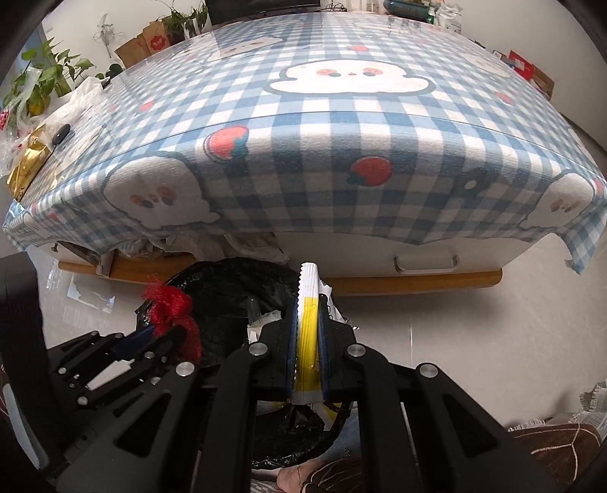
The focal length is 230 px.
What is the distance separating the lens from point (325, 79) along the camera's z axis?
133mm

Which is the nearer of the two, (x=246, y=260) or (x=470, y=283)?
(x=246, y=260)

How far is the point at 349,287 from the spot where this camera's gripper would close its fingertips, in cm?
25.1

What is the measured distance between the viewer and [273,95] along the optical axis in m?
0.127

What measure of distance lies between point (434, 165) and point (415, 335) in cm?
47.3

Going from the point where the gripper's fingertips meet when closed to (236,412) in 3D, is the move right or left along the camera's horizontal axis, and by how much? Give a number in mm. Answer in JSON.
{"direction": "left", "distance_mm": 19}

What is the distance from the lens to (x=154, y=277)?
0.407 m

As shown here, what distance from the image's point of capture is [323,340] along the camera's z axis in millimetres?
81

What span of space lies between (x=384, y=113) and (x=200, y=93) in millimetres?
145

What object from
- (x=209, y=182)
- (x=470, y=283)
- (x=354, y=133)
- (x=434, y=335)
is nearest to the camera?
(x=354, y=133)

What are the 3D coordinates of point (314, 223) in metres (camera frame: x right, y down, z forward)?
(0.004, -0.017, 0.164)

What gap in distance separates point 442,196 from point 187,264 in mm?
430

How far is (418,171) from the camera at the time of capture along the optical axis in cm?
11.1

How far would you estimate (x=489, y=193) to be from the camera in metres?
0.117

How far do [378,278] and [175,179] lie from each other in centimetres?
32.3

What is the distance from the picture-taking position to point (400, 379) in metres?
0.064

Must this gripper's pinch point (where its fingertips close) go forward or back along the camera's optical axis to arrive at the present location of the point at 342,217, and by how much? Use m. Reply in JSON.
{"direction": "forward", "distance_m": 0.026}

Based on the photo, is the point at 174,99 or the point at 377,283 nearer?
the point at 174,99

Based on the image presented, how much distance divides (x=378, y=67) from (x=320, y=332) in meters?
0.196

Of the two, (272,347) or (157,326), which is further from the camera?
(157,326)

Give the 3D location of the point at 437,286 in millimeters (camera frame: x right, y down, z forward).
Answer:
(219, 67, 354)

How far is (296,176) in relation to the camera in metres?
0.122

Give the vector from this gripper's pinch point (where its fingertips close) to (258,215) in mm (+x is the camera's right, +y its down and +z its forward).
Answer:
(-36, -58, 28)

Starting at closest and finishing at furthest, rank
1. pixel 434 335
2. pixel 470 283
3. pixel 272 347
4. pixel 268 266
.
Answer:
1. pixel 272 347
2. pixel 268 266
3. pixel 470 283
4. pixel 434 335

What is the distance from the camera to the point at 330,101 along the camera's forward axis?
11.8 cm

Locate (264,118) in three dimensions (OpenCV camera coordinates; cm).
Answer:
(-2.5, -7.1, 11.4)

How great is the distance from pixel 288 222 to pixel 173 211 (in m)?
0.089
